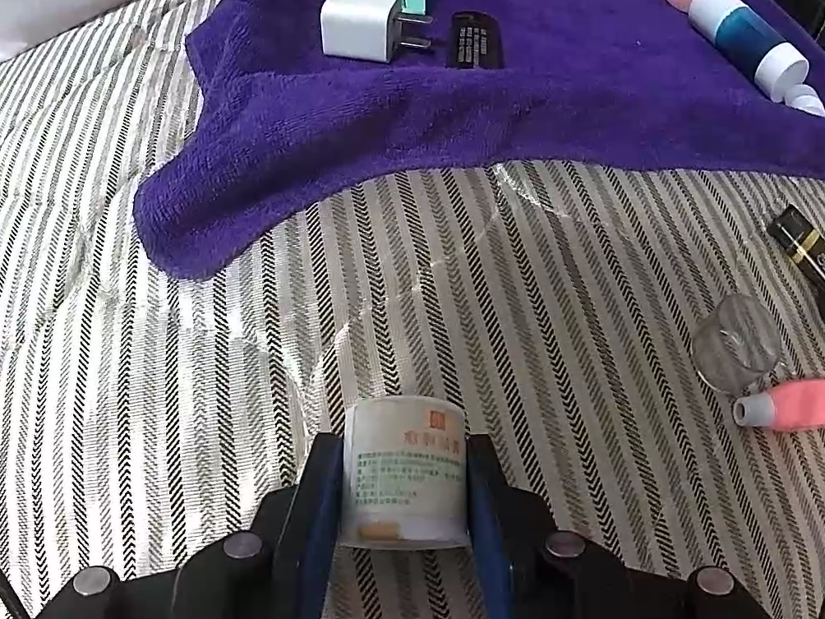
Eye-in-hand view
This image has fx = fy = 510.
Pick the farther one: the black stick or the striped bedspread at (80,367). the black stick
Compare the printed label with the blue-and-white bottle: which one is closer to the camera? the printed label
Teleop here, how wide is the printed label so I can set the jaws? No need to be exact. ~23 millimetres
Say the depth of the purple towel. No need to be exact. ~144 millimetres
how far away is the black stick at (474,40) from the white charger plug at (357,25)
No need to be exact. ~49 millimetres
